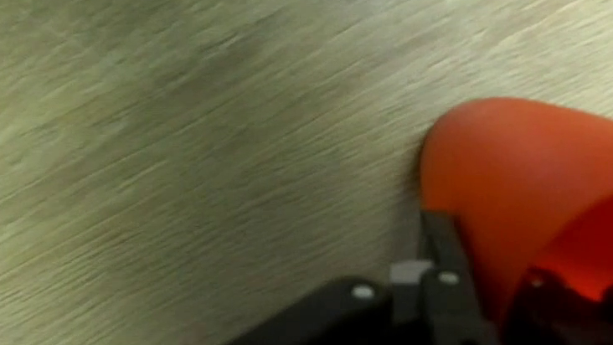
Query: Compared with point (326, 144), is the orange cup located at (512, 154) farther from the camera?
Result: no
Query: Camera-to-point (80, 256) range (cm)?
Result: around 25.4 cm
Query: The orange cup located at (512, 154) and point (326, 144): distance (cm)?
Result: around 10.2 cm
Query: In this picture, how far from the camera is point (42, 216) (cm)?
Result: around 24.8 cm
Query: At what distance from the camera does point (199, 328) appear (cm)?
Result: around 26.8 cm
Query: Depth estimate for point (354, 141), please. [cm]
Result: around 25.4 cm
